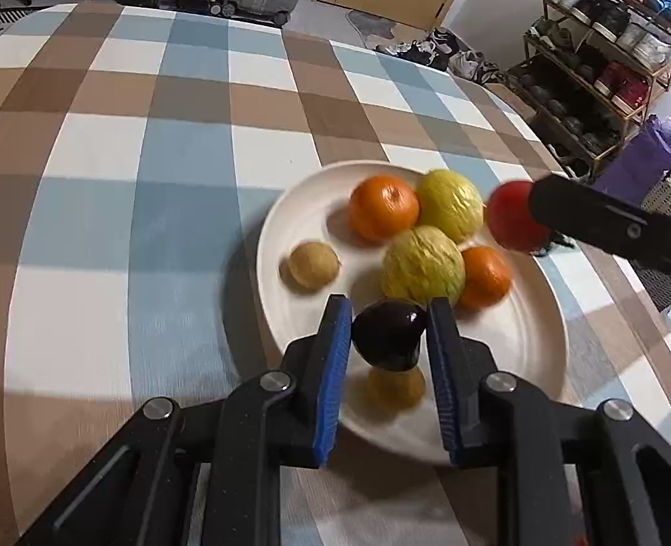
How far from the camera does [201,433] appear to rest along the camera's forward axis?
7.8 cm

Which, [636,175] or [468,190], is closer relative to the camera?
[468,190]

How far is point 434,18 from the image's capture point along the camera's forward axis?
2.15m

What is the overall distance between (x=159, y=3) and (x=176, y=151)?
1517mm

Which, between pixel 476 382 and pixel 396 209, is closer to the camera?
pixel 476 382

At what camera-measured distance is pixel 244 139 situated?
269mm

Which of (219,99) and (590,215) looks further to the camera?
(219,99)

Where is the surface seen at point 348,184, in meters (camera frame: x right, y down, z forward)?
(0.008, -0.058, 0.251)

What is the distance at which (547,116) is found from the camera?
1.41 meters

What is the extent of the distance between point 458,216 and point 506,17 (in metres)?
2.30

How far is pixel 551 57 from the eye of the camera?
133.2 centimetres

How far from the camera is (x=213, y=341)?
18.0 cm

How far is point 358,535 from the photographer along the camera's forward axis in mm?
146

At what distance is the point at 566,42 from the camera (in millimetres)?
1278

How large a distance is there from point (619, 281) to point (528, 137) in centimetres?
25.2

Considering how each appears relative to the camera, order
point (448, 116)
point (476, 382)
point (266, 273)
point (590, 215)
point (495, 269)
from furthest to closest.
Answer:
1. point (448, 116)
2. point (495, 269)
3. point (266, 273)
4. point (590, 215)
5. point (476, 382)

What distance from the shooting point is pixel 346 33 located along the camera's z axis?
5.543 feet

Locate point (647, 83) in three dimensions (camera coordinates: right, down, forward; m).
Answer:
(1.215, -0.699, 1.021)

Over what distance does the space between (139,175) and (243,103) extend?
121 mm

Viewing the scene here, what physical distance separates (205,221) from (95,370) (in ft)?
0.35

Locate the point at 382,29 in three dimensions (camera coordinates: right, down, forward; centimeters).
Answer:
(24.0, -139.4, 192.2)

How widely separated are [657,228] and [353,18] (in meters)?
2.26

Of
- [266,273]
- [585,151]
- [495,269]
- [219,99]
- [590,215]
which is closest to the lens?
[590,215]
